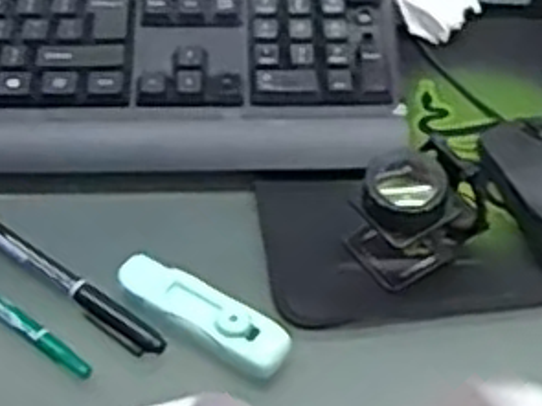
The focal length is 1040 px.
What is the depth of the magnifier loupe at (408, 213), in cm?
50.4
